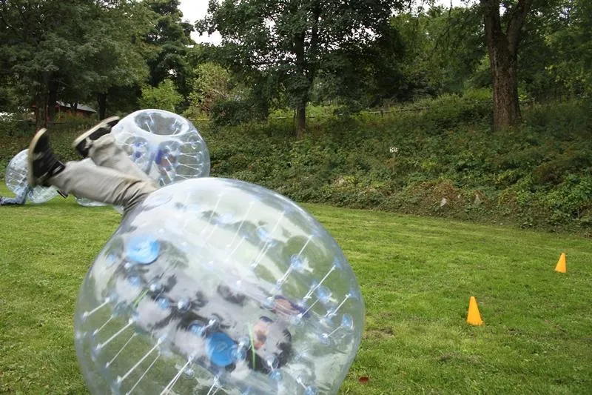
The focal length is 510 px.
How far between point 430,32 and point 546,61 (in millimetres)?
6291

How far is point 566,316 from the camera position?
19.4 ft

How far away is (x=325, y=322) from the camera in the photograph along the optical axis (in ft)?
9.21

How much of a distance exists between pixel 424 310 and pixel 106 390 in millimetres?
4081

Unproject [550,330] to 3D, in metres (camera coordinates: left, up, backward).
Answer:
(-2.71, -1.42, -5.41)

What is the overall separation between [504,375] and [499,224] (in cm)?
971

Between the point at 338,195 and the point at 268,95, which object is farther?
the point at 268,95

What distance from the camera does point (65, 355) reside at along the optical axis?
4383 millimetres

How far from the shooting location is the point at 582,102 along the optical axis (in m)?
17.9

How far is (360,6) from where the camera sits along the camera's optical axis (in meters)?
20.6

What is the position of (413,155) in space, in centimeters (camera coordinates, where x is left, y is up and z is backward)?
(-420, 151, -1823)

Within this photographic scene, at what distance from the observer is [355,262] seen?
26.7 ft

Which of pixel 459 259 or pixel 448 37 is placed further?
pixel 448 37

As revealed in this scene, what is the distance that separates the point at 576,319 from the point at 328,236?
165 inches

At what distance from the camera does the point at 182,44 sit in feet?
150

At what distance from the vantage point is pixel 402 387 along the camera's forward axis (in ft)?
13.2

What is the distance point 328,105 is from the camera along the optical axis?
29.0 metres

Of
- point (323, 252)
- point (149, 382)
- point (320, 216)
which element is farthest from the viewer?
point (320, 216)

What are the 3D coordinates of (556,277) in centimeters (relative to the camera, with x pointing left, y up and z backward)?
(-397, -122, -775)

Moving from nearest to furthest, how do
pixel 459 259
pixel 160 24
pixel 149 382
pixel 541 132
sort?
1. pixel 149 382
2. pixel 459 259
3. pixel 541 132
4. pixel 160 24

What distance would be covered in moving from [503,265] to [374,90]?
55.7 ft

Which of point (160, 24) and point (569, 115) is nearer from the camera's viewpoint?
point (569, 115)

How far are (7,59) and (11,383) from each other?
27.0m
